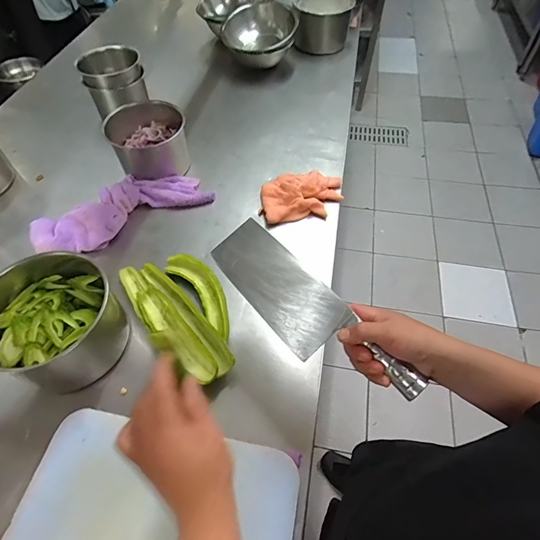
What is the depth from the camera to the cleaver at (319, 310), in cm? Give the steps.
Edge pixels: (230, 233), (411, 401)
Real span parallel to the image plane ≈ 31.7 cm
Apparent span = sqrt((411 - 230)^2 + (401 - 233)^2) = 247 px
Focal length ≈ 360 px
Distance from the camera = focal length * real span / apparent span = 360 * 31.7 / 247 = 46.2 cm
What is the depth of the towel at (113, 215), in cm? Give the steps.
Edge pixels: (33, 247), (197, 179)
Real span parallel to the image plane ≈ 37.8 cm
Apparent span = sqrt((197 - 33)^2 + (247 - 179)^2) = 178 px
Distance from the camera = focal length * real span / apparent span = 360 * 37.8 / 178 = 76.4 cm
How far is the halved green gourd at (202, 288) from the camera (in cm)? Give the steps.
Edge pixels: (167, 260), (229, 333)
Real span parallel to the image plane ≈ 17.3 cm
Apparent span = sqrt((229 - 167)^2 + (333 - 260)^2) = 96 px
Distance from the camera = focal length * real span / apparent span = 360 * 17.3 / 96 = 64.9 cm
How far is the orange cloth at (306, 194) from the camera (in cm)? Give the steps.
Edge pixels: (260, 208), (343, 198)
Real span parallel to the image plane ≈ 18.4 cm
Apparent span = sqrt((343 - 260)^2 + (208 - 198)^2) = 84 px
Distance from the camera = focal length * real span / apparent span = 360 * 18.4 / 84 = 78.9 cm
